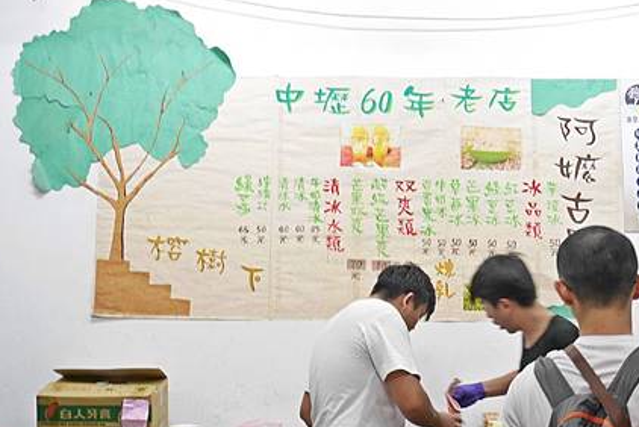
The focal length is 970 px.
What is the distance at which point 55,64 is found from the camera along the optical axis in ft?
14.2

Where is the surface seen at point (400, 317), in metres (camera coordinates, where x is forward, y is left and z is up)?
(3.36, -0.28, -0.36)

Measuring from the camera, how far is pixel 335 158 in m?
4.25

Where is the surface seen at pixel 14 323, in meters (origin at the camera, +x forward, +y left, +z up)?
(4.15, 1.29, -0.46)

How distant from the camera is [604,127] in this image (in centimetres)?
423

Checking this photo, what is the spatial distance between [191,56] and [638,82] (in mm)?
2008

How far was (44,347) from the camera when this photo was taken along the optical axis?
4135 mm

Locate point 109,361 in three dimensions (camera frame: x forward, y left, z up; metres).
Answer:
(4.13, 0.88, -0.62)

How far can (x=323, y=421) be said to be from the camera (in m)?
3.29

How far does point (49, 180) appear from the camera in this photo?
4.24 metres

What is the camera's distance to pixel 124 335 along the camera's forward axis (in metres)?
4.15

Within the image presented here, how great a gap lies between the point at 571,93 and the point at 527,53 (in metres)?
0.27

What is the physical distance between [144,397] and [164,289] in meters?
0.65

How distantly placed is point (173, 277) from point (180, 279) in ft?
0.11

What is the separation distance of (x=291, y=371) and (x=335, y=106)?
3.85 feet

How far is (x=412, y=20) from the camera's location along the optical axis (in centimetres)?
436

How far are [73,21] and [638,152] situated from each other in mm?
2586

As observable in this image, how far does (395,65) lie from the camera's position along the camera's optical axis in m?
4.33
